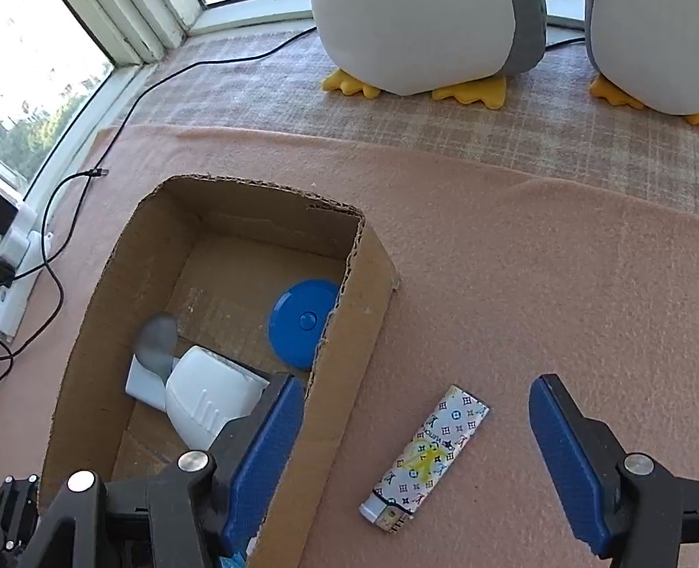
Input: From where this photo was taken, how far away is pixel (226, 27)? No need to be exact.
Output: About 45 cm
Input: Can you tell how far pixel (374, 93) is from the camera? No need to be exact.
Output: About 30 cm
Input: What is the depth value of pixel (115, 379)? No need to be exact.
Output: About 25 cm
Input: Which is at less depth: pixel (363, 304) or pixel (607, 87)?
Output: Pixel (363, 304)
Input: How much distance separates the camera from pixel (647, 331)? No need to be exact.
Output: About 17 cm
